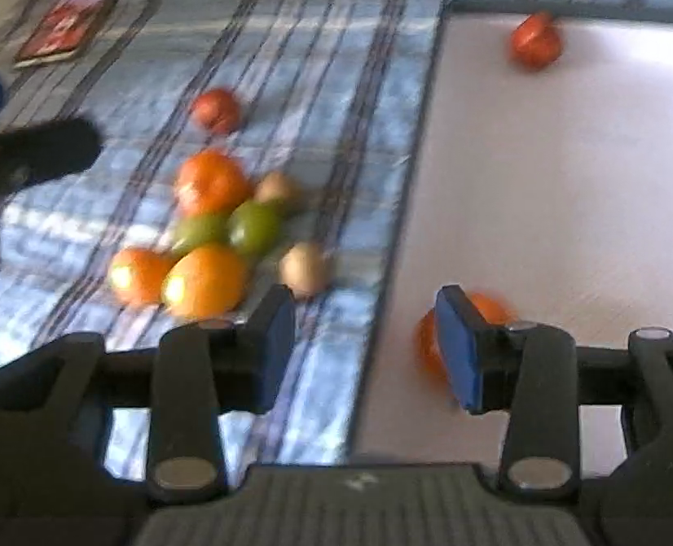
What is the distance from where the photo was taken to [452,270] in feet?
0.908

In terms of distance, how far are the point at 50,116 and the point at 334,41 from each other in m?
0.228

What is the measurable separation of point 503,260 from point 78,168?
0.618ft

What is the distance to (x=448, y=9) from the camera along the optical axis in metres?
0.360

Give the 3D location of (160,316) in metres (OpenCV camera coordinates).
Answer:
(-0.086, 0.023, 0.288)

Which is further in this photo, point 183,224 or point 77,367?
point 183,224

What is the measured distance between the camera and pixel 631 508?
0.053 meters

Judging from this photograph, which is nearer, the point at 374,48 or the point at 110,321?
the point at 110,321

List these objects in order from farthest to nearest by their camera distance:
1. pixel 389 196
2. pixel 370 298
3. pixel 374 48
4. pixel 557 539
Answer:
pixel 374 48, pixel 389 196, pixel 370 298, pixel 557 539

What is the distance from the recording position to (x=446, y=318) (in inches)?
4.83

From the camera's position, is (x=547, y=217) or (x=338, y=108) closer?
(x=547, y=217)

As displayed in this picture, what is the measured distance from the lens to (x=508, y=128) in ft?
1.071

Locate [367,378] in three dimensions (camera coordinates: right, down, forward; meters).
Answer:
(0.011, 0.041, 0.234)

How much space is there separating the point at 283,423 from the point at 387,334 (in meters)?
0.056

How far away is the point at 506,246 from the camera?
0.280m

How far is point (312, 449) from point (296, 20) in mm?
342

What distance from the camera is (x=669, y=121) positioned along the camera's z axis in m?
0.308

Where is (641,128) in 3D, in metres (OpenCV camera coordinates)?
(0.176, -0.078, 0.310)

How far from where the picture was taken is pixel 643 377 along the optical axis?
0.249 ft

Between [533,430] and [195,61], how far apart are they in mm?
424

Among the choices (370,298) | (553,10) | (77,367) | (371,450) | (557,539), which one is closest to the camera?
(557,539)

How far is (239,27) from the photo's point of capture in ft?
1.482

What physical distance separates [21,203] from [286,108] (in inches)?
7.46
